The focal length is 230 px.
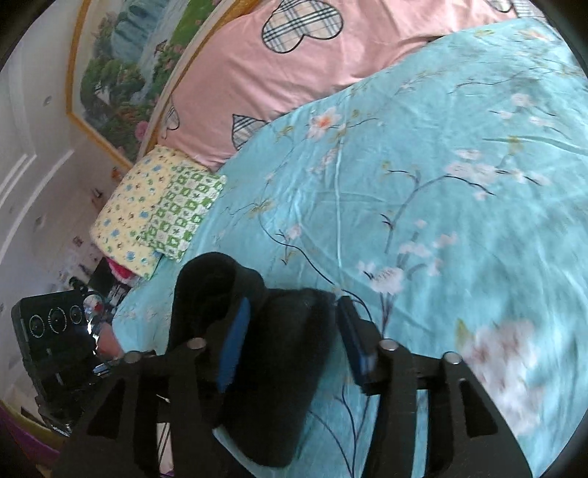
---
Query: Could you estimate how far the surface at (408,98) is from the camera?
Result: From the lens, the surface at (408,98) is about 0.256m away.
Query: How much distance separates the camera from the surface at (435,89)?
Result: The picture puts the surface at (435,89) at a depth of 0.219m.
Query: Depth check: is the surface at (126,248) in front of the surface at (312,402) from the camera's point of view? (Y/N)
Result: N
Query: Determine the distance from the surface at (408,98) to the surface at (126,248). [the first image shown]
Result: The segment joining the surface at (408,98) and the surface at (126,248) has a length of 0.920m.
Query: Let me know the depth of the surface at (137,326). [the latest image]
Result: The camera sees the surface at (137,326) at a depth of 0.583m.
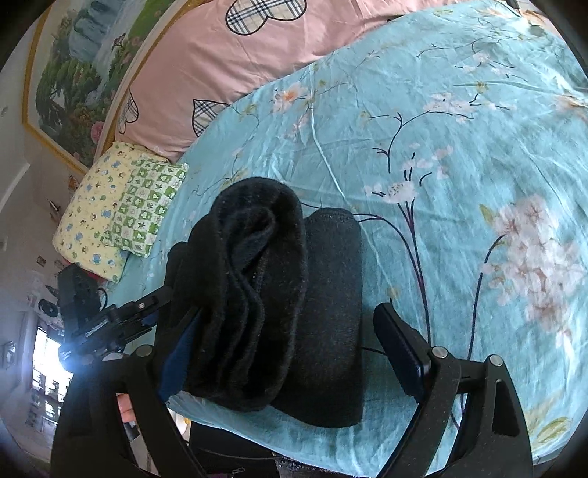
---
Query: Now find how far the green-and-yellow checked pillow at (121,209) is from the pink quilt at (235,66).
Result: The distance of the pink quilt at (235,66) from the green-and-yellow checked pillow at (121,209) is about 0.575m.
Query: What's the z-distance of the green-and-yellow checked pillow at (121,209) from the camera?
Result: The z-distance from the camera to the green-and-yellow checked pillow at (121,209) is 0.603m.
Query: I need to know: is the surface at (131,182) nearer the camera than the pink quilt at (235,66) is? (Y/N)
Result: N
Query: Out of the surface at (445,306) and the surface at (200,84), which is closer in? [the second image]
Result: Checking the surface at (445,306) against the surface at (200,84), the one with less depth is the surface at (445,306).
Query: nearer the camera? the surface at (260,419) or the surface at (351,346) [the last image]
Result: Out of the surface at (260,419) and the surface at (351,346), closest to the camera is the surface at (351,346).
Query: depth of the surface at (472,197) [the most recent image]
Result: The camera is separated from the surface at (472,197) by 0.103m.
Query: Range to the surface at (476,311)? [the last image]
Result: Relative to the camera, the surface at (476,311) sits at a depth of 0.078m.
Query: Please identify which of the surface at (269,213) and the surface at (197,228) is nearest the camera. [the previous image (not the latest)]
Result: Between the surface at (197,228) and the surface at (269,213), the nearer to the camera turns out to be the surface at (269,213).
